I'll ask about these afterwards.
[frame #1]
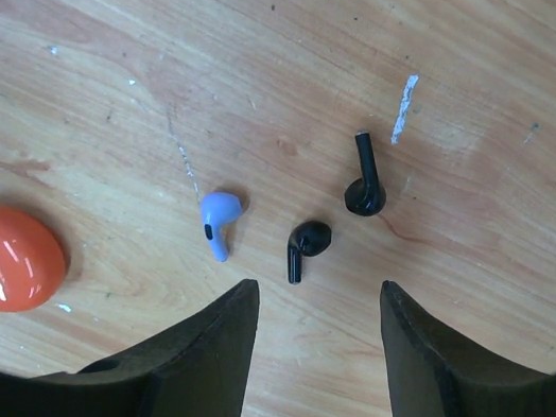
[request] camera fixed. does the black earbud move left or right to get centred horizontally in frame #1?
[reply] Left
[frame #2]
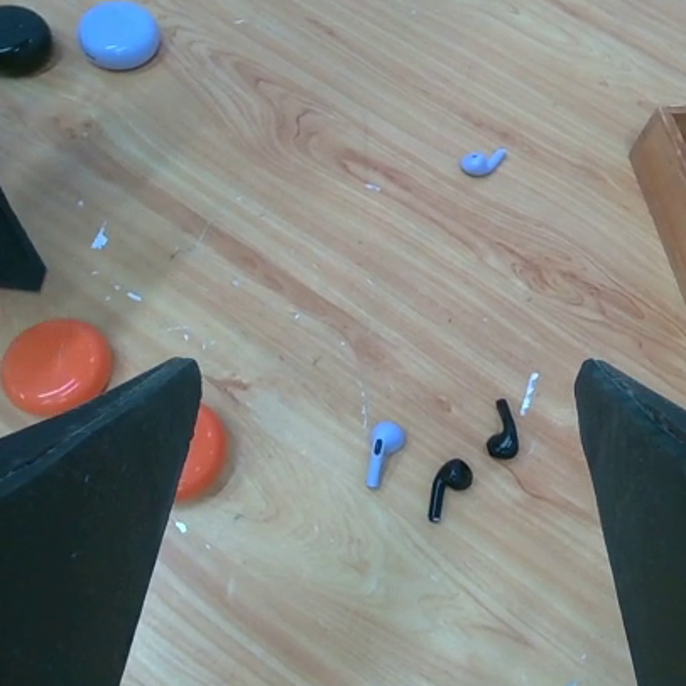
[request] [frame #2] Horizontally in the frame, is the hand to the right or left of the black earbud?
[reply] Left
